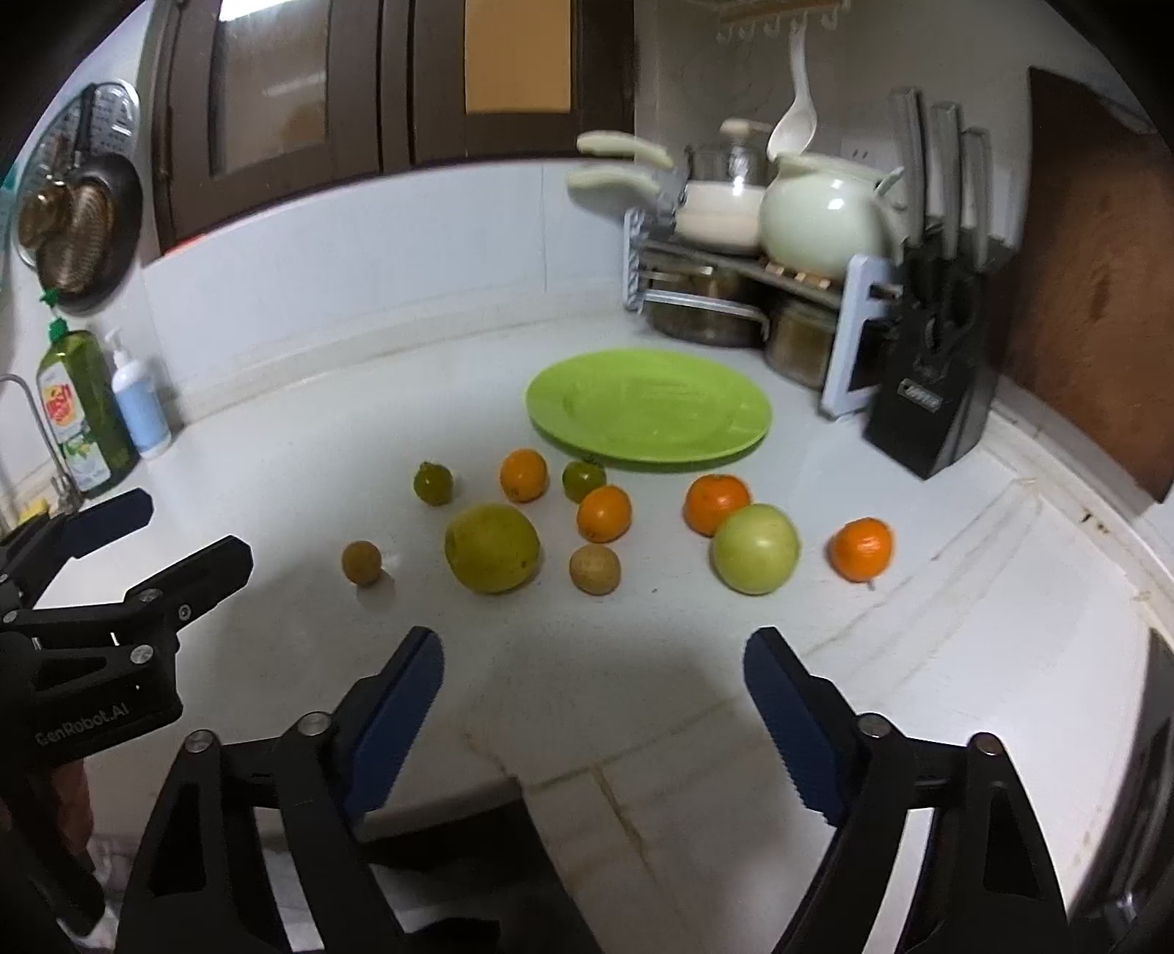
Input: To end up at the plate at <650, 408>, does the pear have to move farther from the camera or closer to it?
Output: farther
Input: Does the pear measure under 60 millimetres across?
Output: yes
